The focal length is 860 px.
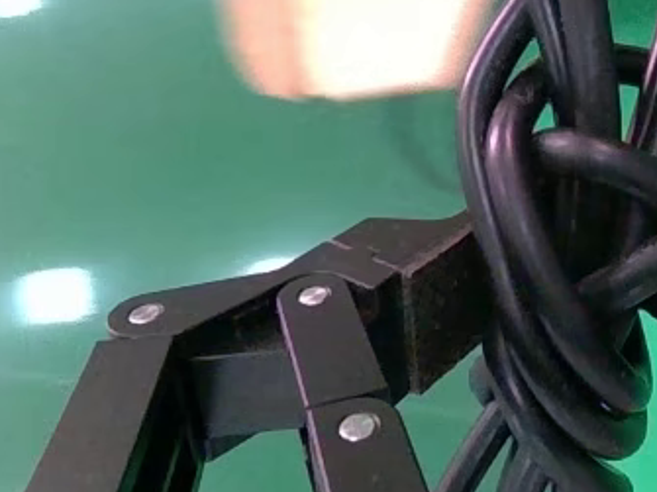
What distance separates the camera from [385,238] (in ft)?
0.457

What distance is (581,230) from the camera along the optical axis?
0.135 m

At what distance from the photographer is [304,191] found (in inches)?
20.94

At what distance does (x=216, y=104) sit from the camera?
0.562 metres

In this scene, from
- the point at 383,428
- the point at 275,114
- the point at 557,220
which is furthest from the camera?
the point at 275,114

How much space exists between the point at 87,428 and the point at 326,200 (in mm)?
420

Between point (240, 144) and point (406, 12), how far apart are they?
0.548ft

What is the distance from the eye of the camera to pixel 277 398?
4.86 inches

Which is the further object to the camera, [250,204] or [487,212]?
[250,204]

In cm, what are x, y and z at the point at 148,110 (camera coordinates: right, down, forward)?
(-11.6, -9.1, 60.5)

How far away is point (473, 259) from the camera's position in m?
0.139

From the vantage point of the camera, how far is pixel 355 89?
466 mm

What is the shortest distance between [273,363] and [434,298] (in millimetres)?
26

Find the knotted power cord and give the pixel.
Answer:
(591, 216)

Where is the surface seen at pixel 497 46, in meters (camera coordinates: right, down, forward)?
(0.027, -0.032, 0.135)

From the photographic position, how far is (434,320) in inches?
5.24

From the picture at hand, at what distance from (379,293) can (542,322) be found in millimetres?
27

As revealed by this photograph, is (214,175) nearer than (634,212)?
No
